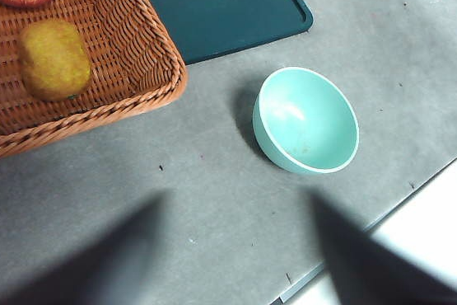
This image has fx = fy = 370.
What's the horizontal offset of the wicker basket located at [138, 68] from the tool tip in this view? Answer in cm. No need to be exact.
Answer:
10 cm to the left, roughly.
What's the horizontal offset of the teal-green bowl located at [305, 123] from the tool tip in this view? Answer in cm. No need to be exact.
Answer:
8 cm to the right, roughly.
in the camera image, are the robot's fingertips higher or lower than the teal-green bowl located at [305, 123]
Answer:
In the camera image, the robot's fingertips appear lower than the teal-green bowl located at [305, 123].
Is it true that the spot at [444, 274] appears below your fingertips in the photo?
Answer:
Yes.
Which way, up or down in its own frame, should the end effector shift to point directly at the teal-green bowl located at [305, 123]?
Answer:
Shift down.
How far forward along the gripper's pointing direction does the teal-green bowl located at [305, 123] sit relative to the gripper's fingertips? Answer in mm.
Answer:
307 mm from the fingertips.
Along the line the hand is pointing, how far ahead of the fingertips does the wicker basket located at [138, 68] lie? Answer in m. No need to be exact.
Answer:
Approx. 0.25 m.
